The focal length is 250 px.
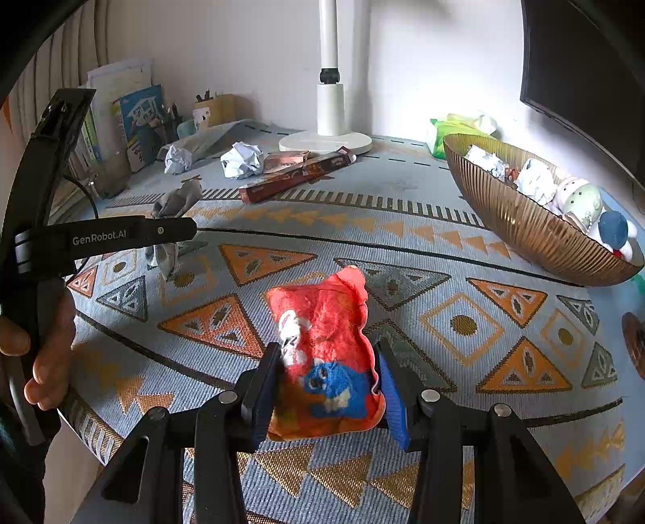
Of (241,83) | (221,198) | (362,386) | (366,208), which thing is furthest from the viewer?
(241,83)

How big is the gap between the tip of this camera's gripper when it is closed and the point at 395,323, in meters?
0.042

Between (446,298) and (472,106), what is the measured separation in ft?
1.419

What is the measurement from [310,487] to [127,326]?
0.158 metres

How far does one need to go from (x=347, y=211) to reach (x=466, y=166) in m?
0.113

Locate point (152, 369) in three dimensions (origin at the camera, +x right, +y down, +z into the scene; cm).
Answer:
(-10.2, 5.0, 11.5)

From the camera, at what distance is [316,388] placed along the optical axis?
9.3cm

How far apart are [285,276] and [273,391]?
3.47 inches

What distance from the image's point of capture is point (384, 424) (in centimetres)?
9.8

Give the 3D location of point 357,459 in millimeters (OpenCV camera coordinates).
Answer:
(14, 75, 87)

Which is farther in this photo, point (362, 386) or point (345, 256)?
point (345, 256)

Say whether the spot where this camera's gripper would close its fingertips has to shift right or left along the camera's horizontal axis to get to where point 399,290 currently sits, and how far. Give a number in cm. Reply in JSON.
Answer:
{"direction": "right", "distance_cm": 4.6}

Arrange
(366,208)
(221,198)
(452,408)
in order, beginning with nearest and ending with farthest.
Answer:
(452,408), (366,208), (221,198)

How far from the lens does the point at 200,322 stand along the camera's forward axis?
13.9cm

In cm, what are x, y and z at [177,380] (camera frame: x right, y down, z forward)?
(-8.1, 5.3, 11.2)

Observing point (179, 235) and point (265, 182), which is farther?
point (265, 182)

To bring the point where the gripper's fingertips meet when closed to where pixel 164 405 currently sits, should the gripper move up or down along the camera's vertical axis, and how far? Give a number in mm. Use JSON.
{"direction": "down", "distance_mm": 28}

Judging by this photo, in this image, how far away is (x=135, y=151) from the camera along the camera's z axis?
39.5cm

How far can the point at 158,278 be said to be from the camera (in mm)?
168

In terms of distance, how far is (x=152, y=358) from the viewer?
0.395 ft

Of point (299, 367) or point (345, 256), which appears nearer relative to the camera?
point (299, 367)

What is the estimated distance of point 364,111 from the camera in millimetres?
393

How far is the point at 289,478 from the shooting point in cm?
8.2

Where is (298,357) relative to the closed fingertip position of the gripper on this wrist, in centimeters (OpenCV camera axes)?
(-1.2, -0.7, -3.0)

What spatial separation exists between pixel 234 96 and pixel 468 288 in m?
0.567

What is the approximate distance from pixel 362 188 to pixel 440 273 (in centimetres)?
13.9

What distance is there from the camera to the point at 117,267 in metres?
0.182
